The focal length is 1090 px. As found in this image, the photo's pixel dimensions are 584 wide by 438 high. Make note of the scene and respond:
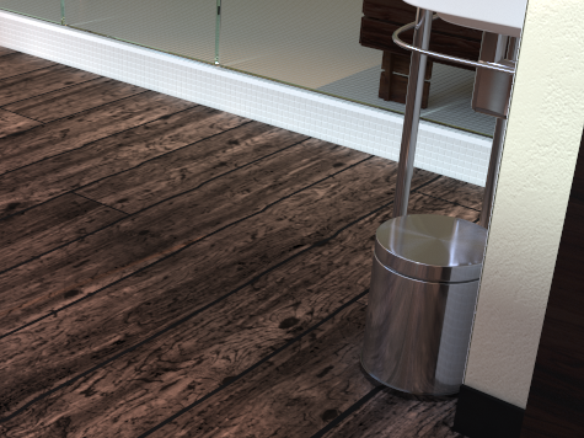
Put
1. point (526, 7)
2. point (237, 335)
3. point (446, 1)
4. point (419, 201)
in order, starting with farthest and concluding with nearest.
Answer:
point (419, 201) → point (237, 335) → point (446, 1) → point (526, 7)

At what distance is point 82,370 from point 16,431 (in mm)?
207

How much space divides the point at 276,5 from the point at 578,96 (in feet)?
5.53

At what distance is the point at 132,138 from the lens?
3.09 m

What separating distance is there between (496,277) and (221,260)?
83 centimetres

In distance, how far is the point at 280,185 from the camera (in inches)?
112

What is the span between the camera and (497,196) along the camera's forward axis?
66.4 inches

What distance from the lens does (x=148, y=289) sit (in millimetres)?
2287

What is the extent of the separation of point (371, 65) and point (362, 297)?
0.90 m

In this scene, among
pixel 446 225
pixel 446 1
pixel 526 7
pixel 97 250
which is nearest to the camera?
pixel 526 7

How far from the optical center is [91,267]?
236cm

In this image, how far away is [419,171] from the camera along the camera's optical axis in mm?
2970

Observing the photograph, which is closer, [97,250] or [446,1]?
[446,1]

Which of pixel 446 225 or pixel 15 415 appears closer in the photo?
pixel 15 415

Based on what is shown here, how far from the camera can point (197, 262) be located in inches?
95.0

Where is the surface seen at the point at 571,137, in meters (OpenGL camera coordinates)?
(0.39, 0.12, -1.58)

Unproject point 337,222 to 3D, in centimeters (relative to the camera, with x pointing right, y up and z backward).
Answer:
(11, -1, -265)

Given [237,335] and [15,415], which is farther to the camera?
[237,335]

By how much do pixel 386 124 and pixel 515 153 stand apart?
137cm

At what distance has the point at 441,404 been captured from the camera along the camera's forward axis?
6.49ft

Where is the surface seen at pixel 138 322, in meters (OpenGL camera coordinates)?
(-0.31, -0.21, -2.16)

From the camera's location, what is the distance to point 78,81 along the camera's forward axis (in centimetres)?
354

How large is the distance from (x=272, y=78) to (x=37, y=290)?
3.98ft
